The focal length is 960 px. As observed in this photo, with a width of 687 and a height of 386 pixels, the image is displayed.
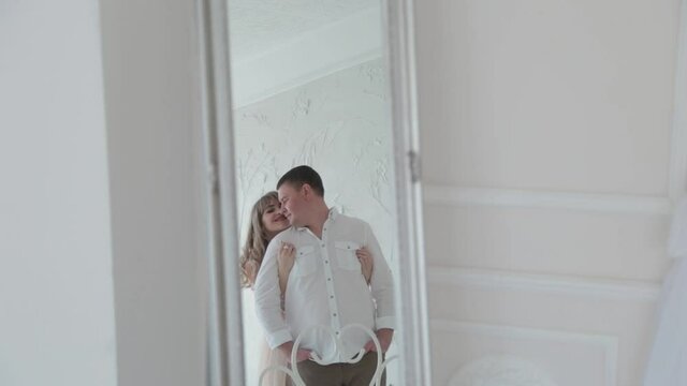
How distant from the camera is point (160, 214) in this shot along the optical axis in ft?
5.44

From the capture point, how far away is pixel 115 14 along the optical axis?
5.10 feet

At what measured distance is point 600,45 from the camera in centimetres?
165

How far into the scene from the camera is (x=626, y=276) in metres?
1.67

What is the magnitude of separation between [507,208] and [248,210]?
47 cm

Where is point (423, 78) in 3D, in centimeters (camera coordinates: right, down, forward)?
(15, -21, 175)

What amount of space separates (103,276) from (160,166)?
213mm

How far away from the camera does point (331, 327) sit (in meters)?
1.68

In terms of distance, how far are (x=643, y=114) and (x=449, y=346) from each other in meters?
0.55

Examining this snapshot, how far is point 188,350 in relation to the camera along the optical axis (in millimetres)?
1710

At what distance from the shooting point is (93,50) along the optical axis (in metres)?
1.54

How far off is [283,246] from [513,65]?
1.70 feet

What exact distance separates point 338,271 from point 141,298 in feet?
1.12

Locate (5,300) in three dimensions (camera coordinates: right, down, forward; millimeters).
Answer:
(-607, 194, 1721)

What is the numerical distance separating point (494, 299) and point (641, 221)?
0.30 meters

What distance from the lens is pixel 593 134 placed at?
1.67 m

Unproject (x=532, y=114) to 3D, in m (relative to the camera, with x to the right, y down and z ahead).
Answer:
(0.34, -0.14, 1.70)

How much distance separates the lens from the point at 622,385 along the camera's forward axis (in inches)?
66.3
